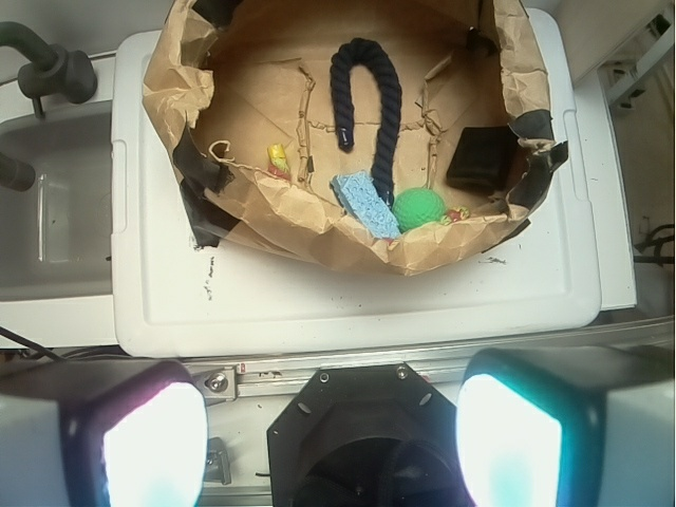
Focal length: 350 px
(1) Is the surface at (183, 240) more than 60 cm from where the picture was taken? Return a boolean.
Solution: false
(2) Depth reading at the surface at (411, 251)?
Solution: approximately 17.7 cm
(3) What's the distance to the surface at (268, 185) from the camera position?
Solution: approximately 16.9 cm
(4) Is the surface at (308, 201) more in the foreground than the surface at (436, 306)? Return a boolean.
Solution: true
